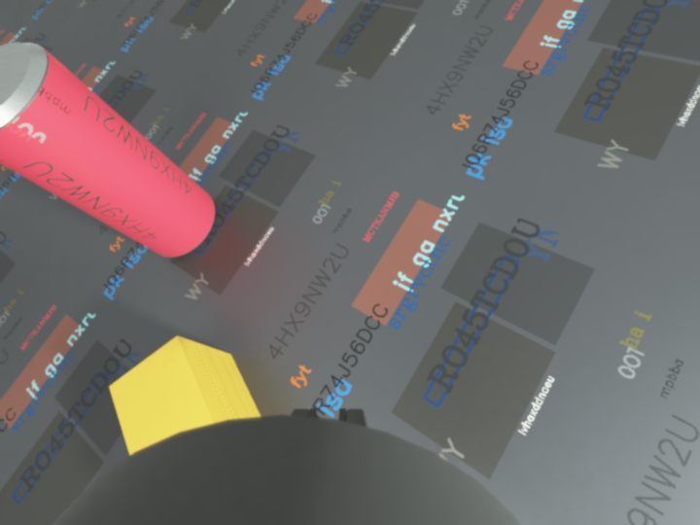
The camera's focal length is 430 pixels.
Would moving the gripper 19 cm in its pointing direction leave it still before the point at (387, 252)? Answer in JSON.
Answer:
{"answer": false}
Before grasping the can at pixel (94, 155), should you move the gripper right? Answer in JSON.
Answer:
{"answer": false}
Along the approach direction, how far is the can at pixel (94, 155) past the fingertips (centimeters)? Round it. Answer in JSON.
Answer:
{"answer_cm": 9}
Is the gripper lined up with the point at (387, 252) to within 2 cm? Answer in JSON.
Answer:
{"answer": false}
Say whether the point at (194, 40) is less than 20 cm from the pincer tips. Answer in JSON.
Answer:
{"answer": false}
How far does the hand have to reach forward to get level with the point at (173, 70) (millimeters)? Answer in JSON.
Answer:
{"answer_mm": 276}
